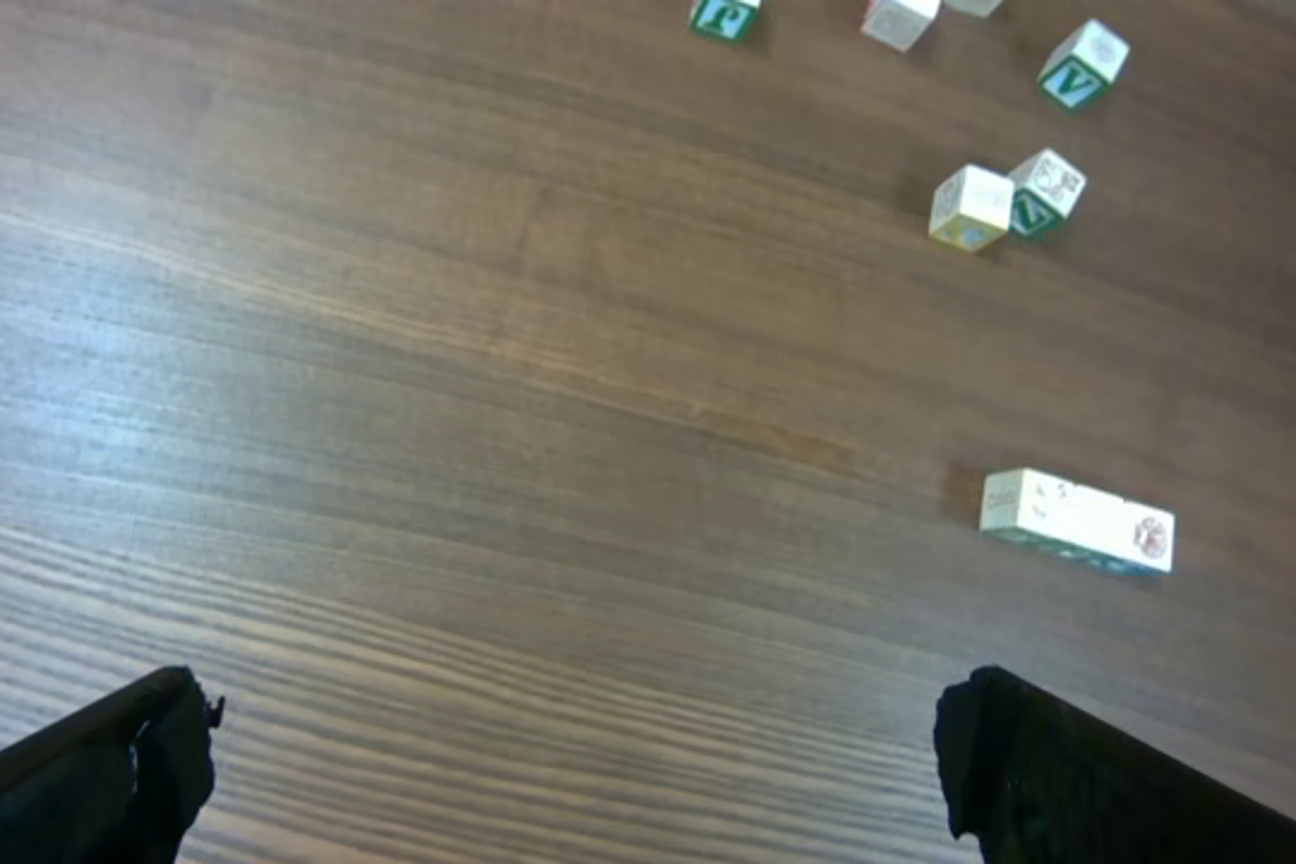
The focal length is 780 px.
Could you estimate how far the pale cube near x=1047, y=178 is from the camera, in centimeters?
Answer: 42.1 centimeters.
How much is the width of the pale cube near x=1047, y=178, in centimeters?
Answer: 3.5 centimeters.
